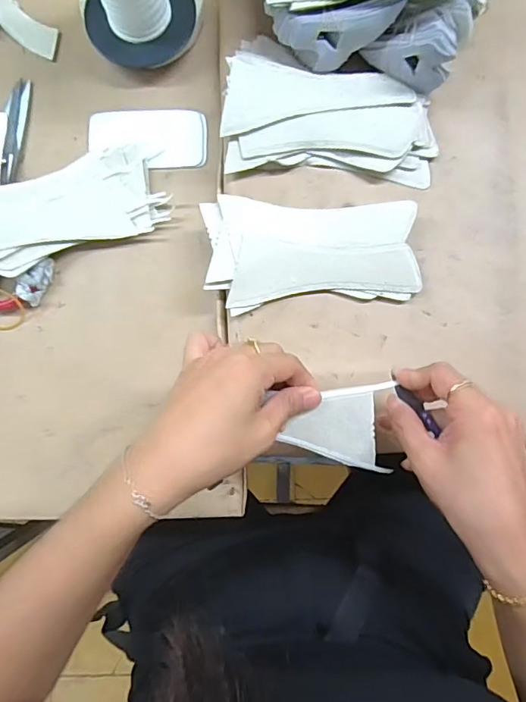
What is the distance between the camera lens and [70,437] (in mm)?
426

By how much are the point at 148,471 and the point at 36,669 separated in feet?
0.472

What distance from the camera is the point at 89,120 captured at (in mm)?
433

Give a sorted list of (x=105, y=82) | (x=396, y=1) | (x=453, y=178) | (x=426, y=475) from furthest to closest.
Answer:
1. (x=105, y=82)
2. (x=453, y=178)
3. (x=396, y=1)
4. (x=426, y=475)

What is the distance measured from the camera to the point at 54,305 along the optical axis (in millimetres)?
429

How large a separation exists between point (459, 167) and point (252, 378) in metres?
0.276

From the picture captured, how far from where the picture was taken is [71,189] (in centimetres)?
41.8

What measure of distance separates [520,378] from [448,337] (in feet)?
0.221

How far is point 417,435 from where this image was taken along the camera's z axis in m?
0.309

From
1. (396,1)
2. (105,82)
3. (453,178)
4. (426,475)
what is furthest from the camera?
(105,82)

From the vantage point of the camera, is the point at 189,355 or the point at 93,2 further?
the point at 93,2

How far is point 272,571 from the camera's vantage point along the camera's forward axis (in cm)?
41.3

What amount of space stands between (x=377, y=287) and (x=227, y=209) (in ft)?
0.456

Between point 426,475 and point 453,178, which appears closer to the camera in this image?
point 426,475

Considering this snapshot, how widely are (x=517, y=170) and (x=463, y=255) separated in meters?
0.085

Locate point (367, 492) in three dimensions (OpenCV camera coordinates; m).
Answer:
(0.119, 0.161, 0.536)

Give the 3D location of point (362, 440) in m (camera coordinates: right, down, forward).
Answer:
(0.072, 0.064, 0.338)

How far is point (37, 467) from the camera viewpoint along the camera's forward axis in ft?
1.394

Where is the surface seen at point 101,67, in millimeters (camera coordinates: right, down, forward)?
(-151, -265, 441)

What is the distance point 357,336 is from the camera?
0.396m

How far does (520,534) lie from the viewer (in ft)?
0.894

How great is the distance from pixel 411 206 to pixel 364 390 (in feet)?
0.514

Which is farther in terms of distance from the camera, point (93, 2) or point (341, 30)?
point (93, 2)
